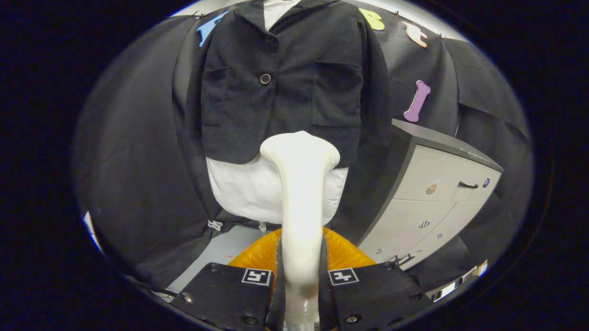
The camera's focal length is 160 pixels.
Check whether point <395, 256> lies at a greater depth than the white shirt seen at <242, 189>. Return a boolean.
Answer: True
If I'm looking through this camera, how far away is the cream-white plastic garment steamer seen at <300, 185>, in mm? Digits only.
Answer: 133
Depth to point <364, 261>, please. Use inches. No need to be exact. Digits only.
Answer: 3
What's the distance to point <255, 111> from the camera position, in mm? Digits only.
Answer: 280
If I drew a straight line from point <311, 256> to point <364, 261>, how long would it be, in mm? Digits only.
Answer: 38
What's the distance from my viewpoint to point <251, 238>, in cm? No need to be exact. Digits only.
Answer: 122
